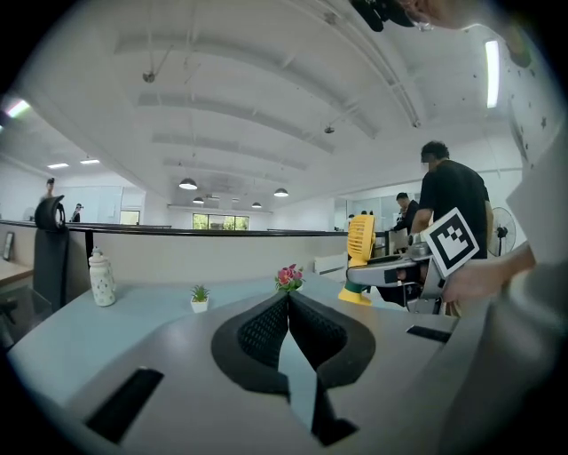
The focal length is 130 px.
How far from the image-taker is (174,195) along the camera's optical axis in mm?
4774

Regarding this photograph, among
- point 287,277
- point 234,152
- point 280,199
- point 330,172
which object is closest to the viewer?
point 287,277

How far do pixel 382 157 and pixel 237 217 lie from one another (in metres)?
5.833

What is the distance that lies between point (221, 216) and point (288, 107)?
479.4 centimetres

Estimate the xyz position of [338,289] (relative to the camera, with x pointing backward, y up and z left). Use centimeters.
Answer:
(-58.8, -31.1, -26.5)

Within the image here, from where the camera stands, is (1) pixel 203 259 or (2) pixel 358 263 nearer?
(2) pixel 358 263

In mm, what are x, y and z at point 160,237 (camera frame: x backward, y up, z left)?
(-491, -58, 579)

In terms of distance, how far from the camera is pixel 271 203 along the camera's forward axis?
20.271 feet

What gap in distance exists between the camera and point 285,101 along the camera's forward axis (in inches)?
89.51

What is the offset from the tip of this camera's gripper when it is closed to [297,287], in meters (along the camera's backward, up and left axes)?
(-0.335, -0.166, -0.040)

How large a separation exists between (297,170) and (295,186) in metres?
0.827

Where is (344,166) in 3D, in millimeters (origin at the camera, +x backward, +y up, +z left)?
(-4019, 1959, -2020)

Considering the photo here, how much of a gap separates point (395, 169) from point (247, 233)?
13.737ft

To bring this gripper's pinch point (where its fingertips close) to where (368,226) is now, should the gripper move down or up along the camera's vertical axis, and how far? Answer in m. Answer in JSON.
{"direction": "up", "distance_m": 0.052}

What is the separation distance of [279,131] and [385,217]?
15.003 feet

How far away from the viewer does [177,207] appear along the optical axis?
4.685 meters

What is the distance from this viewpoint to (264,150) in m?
4.114

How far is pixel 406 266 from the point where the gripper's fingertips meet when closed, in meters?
0.149

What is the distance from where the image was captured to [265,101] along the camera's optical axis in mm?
2288

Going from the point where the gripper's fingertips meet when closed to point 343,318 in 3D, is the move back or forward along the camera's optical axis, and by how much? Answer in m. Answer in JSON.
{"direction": "back", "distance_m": 0.050}

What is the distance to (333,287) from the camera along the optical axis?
61.2 cm

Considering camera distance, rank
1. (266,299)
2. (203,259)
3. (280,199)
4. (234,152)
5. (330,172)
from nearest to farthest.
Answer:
(266,299), (203,259), (234,152), (330,172), (280,199)

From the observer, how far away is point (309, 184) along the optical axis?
213.63 inches

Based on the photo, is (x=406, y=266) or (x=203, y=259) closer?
(x=406, y=266)

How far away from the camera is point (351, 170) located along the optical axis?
3905mm

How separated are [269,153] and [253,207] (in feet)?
8.293

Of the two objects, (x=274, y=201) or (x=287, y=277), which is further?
(x=274, y=201)
